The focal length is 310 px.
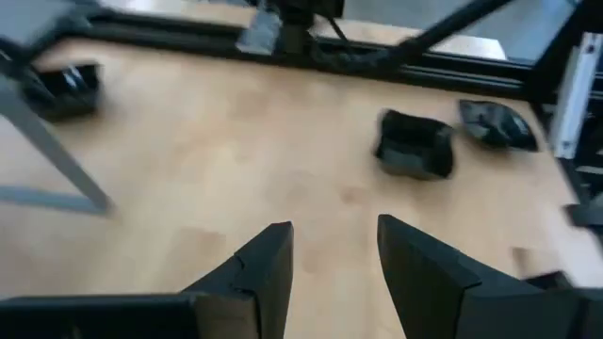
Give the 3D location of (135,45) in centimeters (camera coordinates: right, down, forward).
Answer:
(-26.5, -20.0, 47.6)

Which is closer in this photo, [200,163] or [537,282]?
[537,282]

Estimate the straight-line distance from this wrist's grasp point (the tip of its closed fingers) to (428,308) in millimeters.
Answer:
45

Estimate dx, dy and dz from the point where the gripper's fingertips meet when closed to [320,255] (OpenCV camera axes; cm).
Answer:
(0.6, 5.9, 17.6)

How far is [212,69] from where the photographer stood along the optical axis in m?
0.452

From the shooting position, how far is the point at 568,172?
36.6 centimetres

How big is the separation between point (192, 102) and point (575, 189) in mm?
481

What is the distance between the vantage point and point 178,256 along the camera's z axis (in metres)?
0.277

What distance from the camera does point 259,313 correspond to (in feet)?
0.203

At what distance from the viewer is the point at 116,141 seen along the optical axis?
1.172 feet

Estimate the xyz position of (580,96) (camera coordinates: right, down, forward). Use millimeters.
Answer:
(347, -95, 378)

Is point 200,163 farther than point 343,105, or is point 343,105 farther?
point 343,105

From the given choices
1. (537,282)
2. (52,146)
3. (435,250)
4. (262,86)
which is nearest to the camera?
(435,250)

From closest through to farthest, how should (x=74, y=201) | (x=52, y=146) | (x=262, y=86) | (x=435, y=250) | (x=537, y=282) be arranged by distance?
1. (x=435, y=250)
2. (x=52, y=146)
3. (x=537, y=282)
4. (x=74, y=201)
5. (x=262, y=86)

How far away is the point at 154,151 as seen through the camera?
1.152 feet

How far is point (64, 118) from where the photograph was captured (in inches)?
14.60

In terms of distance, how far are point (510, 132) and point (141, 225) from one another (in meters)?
0.436

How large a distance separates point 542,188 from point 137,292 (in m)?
0.436

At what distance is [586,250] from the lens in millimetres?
303

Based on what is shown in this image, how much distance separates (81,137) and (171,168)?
0.405 feet

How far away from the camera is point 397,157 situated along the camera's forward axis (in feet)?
1.100

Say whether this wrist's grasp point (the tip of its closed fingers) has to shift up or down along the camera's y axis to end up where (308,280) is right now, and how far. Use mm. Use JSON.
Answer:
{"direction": "down", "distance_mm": 76}

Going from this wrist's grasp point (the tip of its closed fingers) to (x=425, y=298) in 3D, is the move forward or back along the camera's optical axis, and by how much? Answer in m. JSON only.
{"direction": "back", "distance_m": 0.038}

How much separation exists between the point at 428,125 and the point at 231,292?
342mm

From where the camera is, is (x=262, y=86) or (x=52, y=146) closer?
(x=52, y=146)

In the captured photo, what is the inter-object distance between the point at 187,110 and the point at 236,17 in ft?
0.818

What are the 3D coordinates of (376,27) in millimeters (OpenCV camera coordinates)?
(132, -264, 552)
